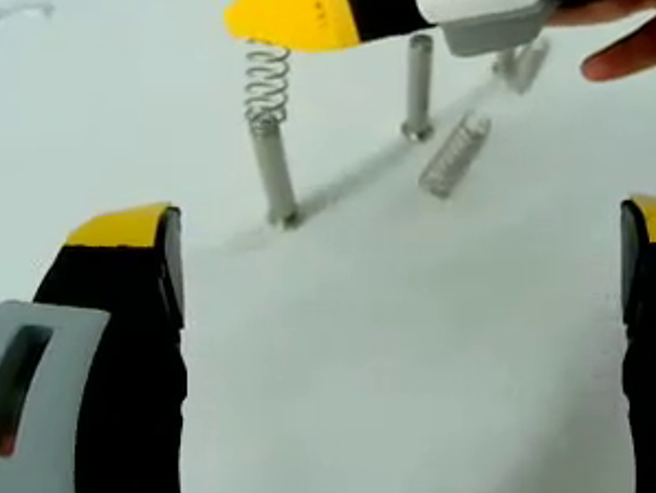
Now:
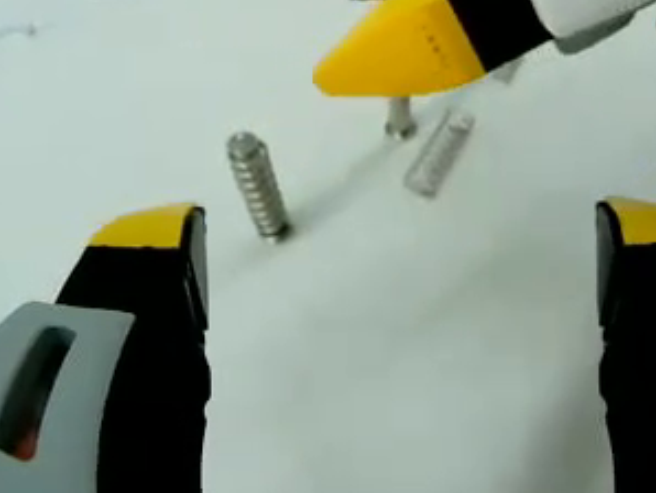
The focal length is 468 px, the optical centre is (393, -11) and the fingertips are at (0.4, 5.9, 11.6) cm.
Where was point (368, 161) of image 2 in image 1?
[383, 158]
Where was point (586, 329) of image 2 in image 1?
[590, 335]
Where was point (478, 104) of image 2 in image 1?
[494, 111]
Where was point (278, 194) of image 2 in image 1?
[288, 181]
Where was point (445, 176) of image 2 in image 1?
[459, 178]
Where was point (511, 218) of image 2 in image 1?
[524, 223]
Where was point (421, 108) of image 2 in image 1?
[438, 112]
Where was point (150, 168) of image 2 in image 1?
[157, 150]
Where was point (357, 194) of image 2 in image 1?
[370, 188]
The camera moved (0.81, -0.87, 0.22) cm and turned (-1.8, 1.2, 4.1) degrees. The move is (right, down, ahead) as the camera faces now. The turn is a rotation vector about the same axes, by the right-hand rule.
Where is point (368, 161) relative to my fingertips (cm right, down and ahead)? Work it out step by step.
Same point in image 1: (383, 158)
Lens distortion: small
Corrected for the turn = (383, 158) rotated by (1.8, -1.2, -4.1) degrees = (385, 142)
Disparity in y = 142 - 161 = -19 px
Pixels from centre = 142 - (-11) = 153 px
Depth = (focal length * move down - pixels from centre * move ahead) / disparity = (468 * (-0.87) - 153 * 0.22) / (-19) = (-407.16 - 33.66) / (-19) = -440.82 / (-19) = 23.2 cm
Right of the camera ≈ -1.3 cm
Down from the camera ≈ 9.0 cm
From the fingertips = (right, down, depth) - fingertips = (-1.3, 9.0, 23.2) - (0.4, 5.9, 11.6) = (-1.7, 3.1, 11.6) cm
Between the fingers? no
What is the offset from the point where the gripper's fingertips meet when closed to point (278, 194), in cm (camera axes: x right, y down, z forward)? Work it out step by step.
Same point in image 1: (288, 181)
Lens distortion: too large to triangulate
Depth ≈ 17.7 cm
Right of the camera ≈ -4.8 cm
Down from the camera ≈ 8.6 cm
From the fingertips = (right, down, depth) - fingertips = (-4.8, 8.6, 17.7) - (0.4, 5.9, 11.6) = (-5.2, 2.7, 6.1) cm
Between the fingers? no
